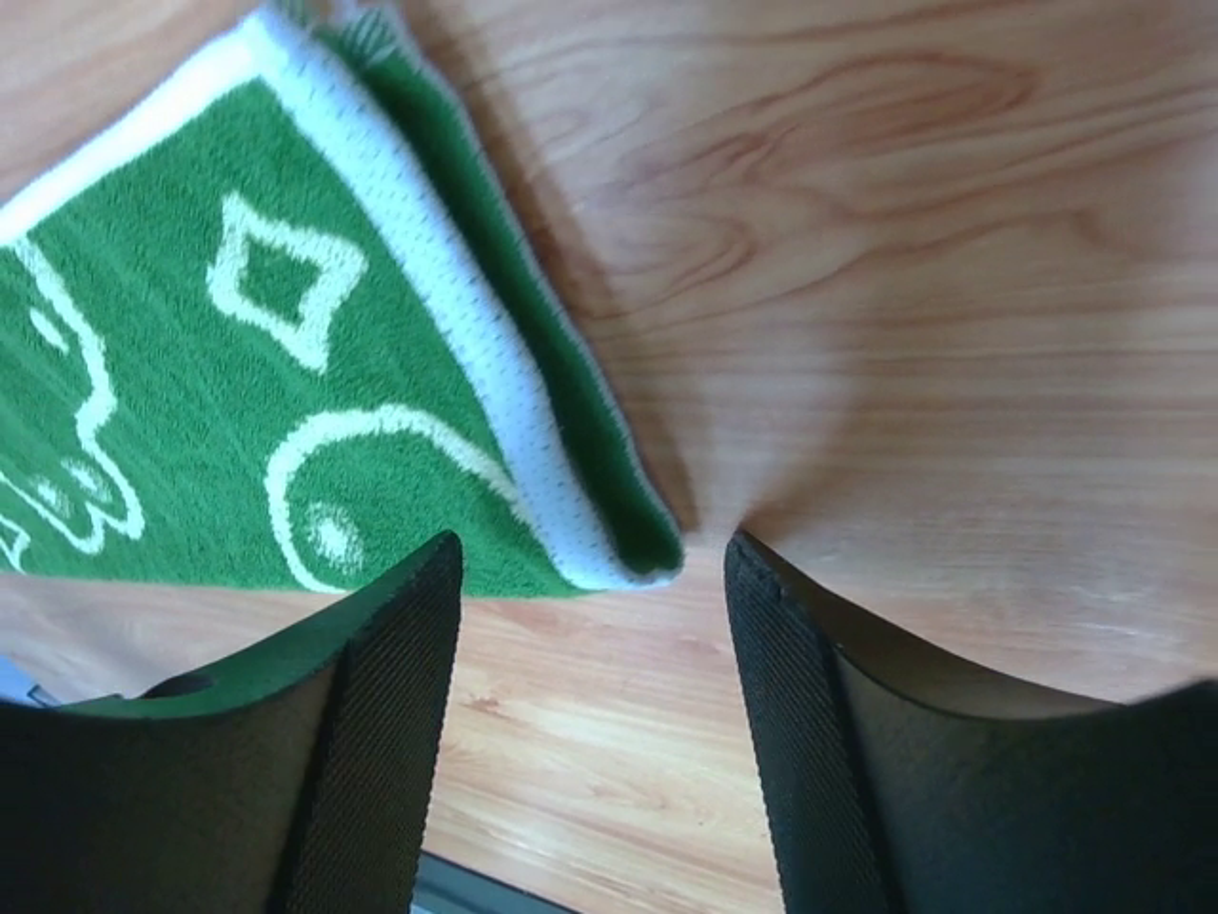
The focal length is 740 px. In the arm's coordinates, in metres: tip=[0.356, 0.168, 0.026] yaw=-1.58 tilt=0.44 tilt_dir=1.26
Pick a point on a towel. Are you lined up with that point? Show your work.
Towel: pixel (294, 357)
Going straight down, the gripper lands at: (595, 554)
Offset right in the picture ≈ -0.070 m
Offset up in the picture ≈ 0.026 m
Picture right, in the arm's axes = (cos(yaw), sin(yaw)) = (cos(-1.58), sin(-1.58)) = (-0.009, -1.000)
Picture up, in the arm's axes = (-sin(yaw), cos(yaw)) = (1.000, -0.009)
Move = offset right · picture right + offset up · picture up = -0.070 · (-0.009, -1.000) + 0.026 · (1.000, -0.009) = (0.027, 0.070) m
Target = tip + move = (0.356, 0.168) + (0.027, 0.070) = (0.383, 0.238) m
Distance to move = √(0.027² + 0.070²) = 0.075 m
Lined up (within 0.02 m)? 0.075 ≥ 0.02, so no
